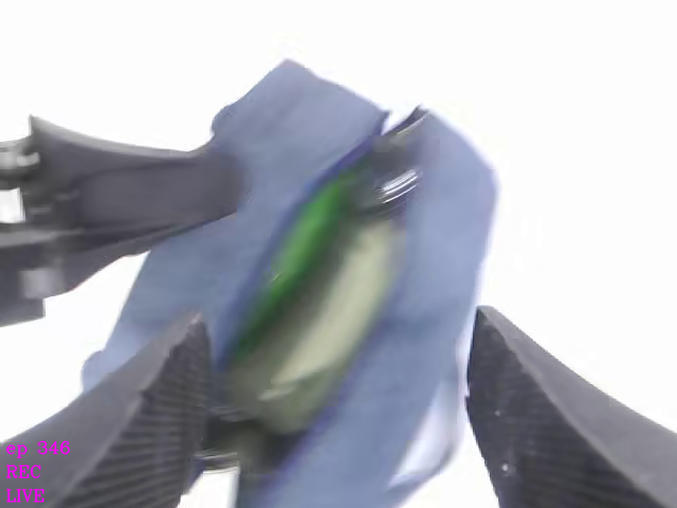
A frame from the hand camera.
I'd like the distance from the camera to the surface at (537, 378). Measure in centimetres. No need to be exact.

9 cm.

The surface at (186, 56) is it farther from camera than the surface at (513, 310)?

Yes.

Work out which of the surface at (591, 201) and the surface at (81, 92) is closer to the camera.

The surface at (591, 201).

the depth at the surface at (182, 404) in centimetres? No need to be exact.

10 cm.

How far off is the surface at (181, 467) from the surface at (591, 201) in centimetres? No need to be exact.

28 cm.

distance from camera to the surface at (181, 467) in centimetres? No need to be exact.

10 cm.

